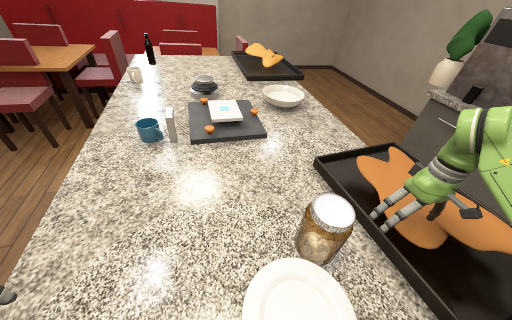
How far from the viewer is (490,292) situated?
54.3cm

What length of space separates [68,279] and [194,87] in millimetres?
1060

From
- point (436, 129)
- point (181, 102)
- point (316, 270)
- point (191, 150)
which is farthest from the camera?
point (436, 129)

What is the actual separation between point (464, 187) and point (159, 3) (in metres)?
4.498

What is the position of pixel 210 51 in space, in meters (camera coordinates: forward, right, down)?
(2.968, -0.654, -1.560)

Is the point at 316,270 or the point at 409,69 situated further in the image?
the point at 409,69

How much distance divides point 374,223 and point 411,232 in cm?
9.9

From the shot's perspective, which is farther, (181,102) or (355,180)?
(181,102)

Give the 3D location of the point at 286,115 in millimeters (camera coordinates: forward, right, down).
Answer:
(1214, 179, -262)

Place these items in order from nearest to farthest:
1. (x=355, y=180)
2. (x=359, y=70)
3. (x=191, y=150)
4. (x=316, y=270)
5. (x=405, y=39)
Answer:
(x=316, y=270)
(x=355, y=180)
(x=191, y=150)
(x=405, y=39)
(x=359, y=70)

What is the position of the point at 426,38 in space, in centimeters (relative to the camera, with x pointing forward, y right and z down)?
(316.5, 261.4, -186.3)

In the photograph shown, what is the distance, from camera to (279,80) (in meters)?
1.640

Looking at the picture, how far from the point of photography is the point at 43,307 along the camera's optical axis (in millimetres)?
450

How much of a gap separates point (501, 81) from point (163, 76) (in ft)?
8.040

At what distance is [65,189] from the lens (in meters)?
0.689

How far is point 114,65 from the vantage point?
2.374m

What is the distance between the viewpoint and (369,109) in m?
3.653

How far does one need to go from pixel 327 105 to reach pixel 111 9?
147.47 inches

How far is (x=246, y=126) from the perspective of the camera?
1.032 meters

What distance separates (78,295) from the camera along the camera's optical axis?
47.1 centimetres

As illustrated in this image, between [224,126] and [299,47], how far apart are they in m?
4.703

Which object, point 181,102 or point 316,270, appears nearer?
point 316,270

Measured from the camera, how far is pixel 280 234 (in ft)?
2.063
